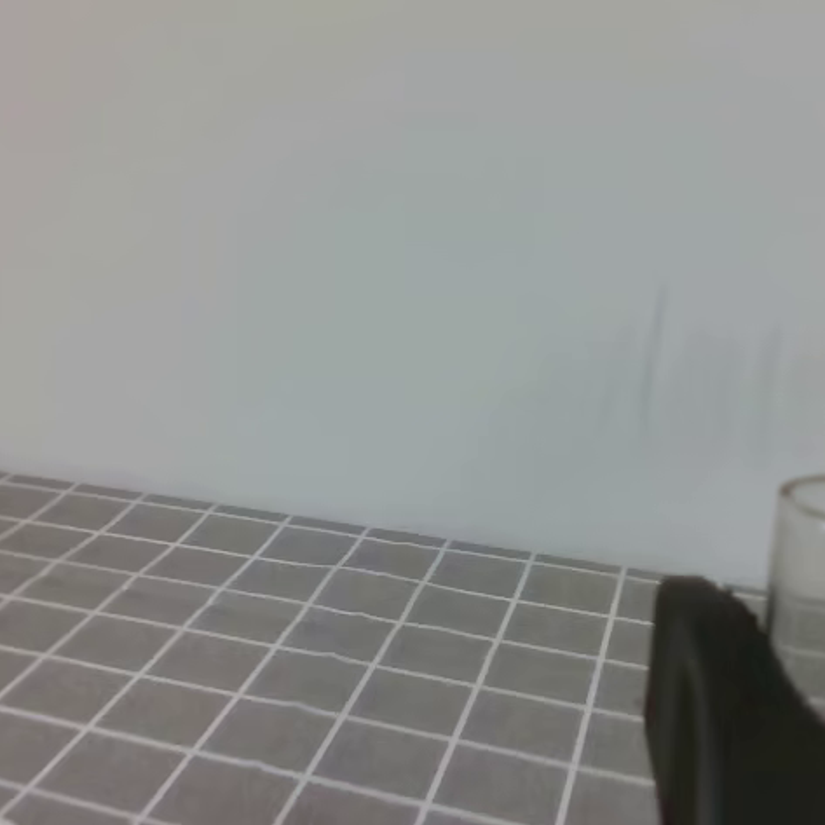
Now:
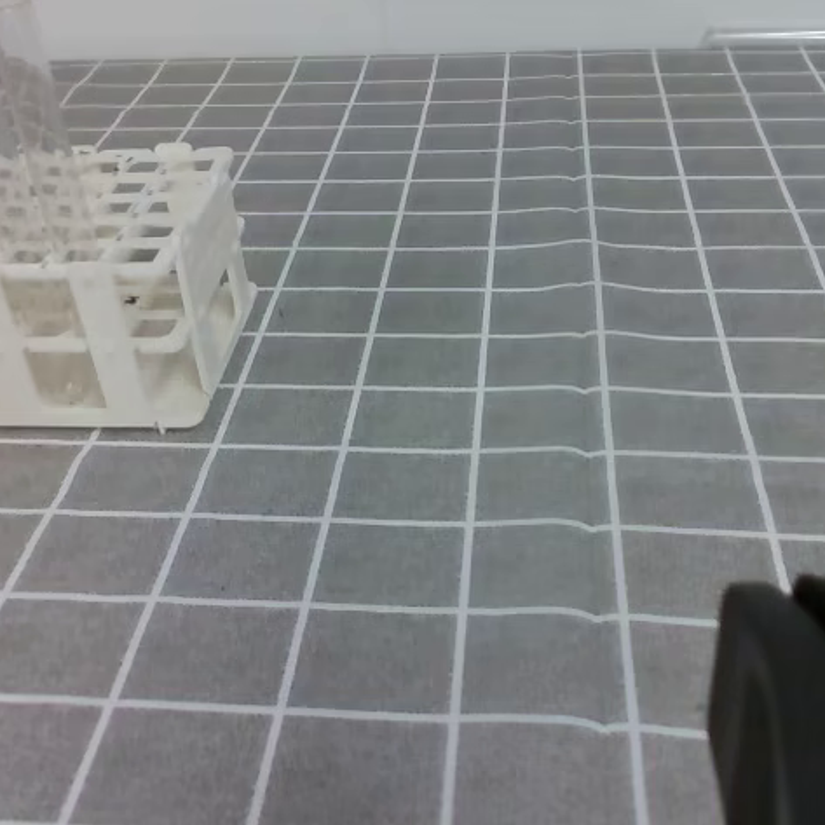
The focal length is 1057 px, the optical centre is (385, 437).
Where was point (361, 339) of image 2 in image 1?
out of view
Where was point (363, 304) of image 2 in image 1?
out of view
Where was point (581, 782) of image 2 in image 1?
out of view
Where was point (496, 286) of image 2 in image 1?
out of view
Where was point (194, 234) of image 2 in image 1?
out of view
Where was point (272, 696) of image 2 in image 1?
out of view
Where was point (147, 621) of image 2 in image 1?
out of view
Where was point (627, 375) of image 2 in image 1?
out of view
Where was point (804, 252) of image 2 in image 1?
out of view
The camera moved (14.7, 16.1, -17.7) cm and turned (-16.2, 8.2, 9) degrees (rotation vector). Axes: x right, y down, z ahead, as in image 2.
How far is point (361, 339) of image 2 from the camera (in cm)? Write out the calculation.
Same point in image 1: out of view, so can't triangulate
Depth by eye ≈ 44.1 cm
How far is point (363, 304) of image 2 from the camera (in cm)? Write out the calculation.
Same point in image 1: out of view, so can't triangulate
Depth by eye ≈ 46.4 cm
